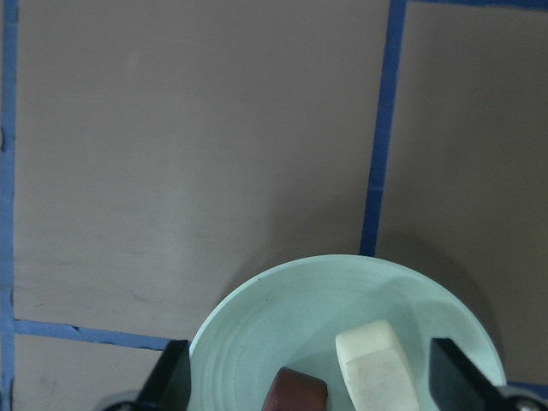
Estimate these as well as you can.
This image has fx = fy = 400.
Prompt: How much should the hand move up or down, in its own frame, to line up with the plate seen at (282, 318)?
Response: Down: 2.6 centimeters.

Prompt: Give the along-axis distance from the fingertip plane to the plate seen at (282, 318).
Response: Approximately 9.6 centimeters.

